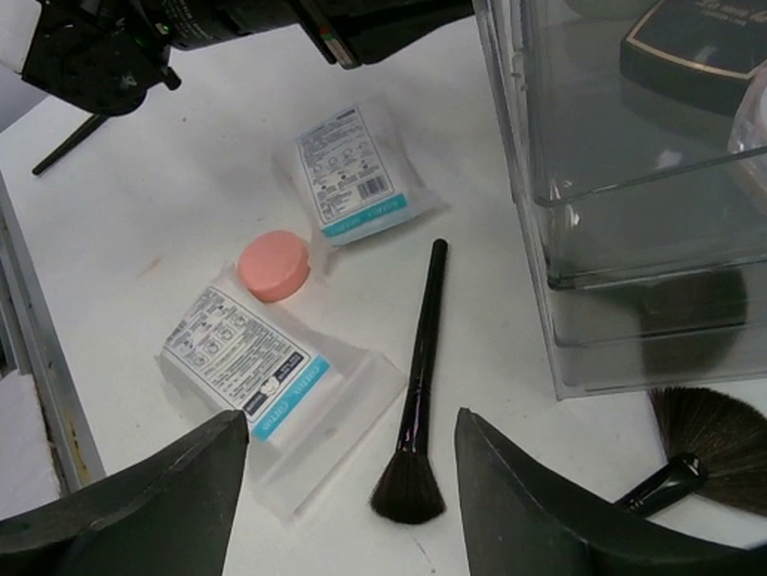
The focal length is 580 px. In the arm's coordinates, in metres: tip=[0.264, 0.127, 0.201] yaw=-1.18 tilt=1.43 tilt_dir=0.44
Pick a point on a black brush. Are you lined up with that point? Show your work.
Black brush: at (408, 496)
Where the gripper would land if lowered vertically: (477, 567)
Error right in the image ≈ -0.033 m
Error up in the image ≈ 0.038 m
Image right, in the arm's axes = (cos(yaw), sin(yaw)) = (cos(-1.18), sin(-1.18)) = (0.381, -0.925)
Image up, in the arm's axes = (-sin(yaw), cos(yaw)) = (0.925, 0.381)
Move = error right * image right + error up * image up = -0.033 * (0.381, -0.925) + 0.038 * (0.925, 0.381) = (0.023, 0.045) m
New position = tip + move = (0.264, 0.127) + (0.023, 0.045) = (0.287, 0.172) m
Length of the move = sqrt(0.023^2 + 0.045^2) = 0.051 m
Lined up (within 0.02 m)? 0.051 >= 0.02, so no
